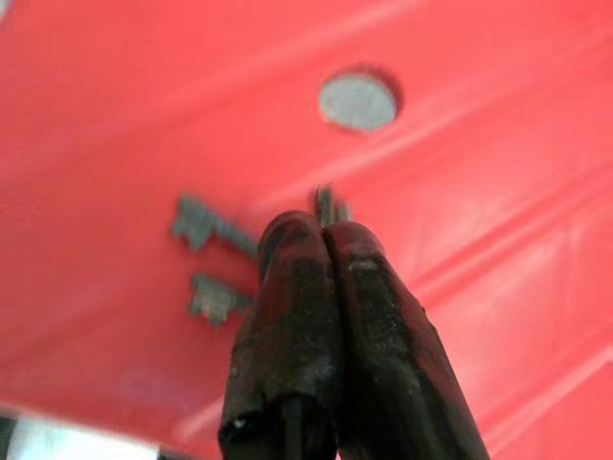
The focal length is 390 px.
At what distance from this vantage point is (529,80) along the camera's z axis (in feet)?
0.457

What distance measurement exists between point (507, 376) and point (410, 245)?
0.170 ft

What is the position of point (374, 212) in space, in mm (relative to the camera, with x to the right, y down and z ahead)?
(25, -4, 125)

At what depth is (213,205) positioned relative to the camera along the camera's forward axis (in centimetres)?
11.6

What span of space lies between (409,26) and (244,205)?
0.090 m

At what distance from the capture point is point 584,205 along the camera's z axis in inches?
5.35

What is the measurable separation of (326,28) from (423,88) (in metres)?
0.041

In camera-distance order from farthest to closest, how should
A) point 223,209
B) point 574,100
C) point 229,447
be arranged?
point 574,100 → point 223,209 → point 229,447

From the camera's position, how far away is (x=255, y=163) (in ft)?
0.399

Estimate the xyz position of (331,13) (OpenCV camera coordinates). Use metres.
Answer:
(0.012, -0.075, 0.136)

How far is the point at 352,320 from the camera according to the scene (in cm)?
5.8

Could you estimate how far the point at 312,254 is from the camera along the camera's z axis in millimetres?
69

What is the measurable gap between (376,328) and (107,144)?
100mm

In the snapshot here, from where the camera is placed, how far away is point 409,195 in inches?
5.01

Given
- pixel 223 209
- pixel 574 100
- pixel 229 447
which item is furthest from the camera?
pixel 574 100

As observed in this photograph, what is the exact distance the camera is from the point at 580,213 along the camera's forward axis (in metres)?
0.135

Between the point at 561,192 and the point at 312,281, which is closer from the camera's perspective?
the point at 312,281

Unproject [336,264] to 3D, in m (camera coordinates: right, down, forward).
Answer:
(0.007, 0.007, 0.070)

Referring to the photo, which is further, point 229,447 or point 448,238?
point 448,238

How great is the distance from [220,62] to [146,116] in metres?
0.030

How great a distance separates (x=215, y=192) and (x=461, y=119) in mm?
90

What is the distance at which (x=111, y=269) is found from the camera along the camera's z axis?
0.107 m

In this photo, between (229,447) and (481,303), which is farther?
(481,303)
